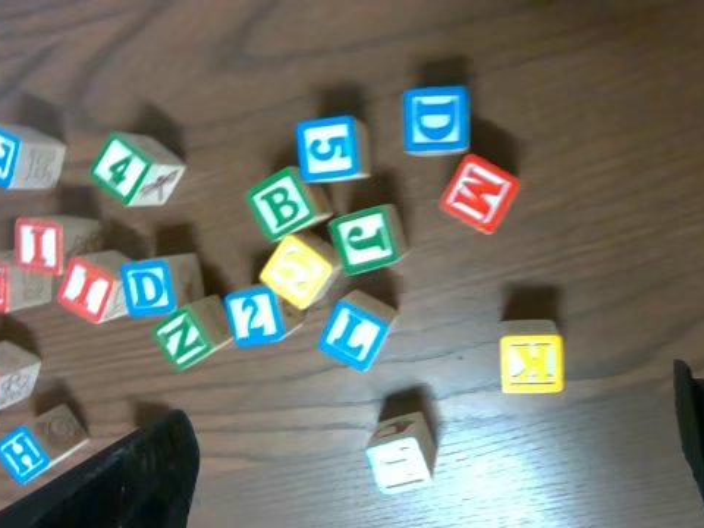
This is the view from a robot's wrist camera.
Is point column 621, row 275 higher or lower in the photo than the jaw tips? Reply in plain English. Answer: In the photo, point column 621, row 275 appears higher than the jaw tips.
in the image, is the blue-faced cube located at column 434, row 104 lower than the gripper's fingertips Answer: No.
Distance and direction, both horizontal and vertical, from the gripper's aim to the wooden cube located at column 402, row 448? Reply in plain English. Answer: The horizontal and vertical correction to target the wooden cube located at column 402, row 448 is 1.1 cm to the left and 12.8 cm down.
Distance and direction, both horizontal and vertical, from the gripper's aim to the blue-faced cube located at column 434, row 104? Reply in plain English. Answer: The horizontal and vertical correction to target the blue-faced cube located at column 434, row 104 is 0.5 cm to the right and 4.5 cm up.
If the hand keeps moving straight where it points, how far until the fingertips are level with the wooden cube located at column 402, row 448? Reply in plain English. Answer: The approach depth from the fingertips to the wooden cube located at column 402, row 448 is about 12.1 cm.
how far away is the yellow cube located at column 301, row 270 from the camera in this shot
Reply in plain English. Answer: Along the camera's viewing axis, the yellow cube located at column 301, row 270 is 25.2 cm out.
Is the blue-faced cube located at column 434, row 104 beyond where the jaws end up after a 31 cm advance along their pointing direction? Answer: No
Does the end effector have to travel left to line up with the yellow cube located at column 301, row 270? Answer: Yes
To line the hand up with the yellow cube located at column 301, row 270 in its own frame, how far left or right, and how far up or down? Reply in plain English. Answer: In the gripper frame, pointing the fingers straight at the yellow cube located at column 301, row 270 calls for a shift of 6.5 cm to the left and 3.8 cm down.
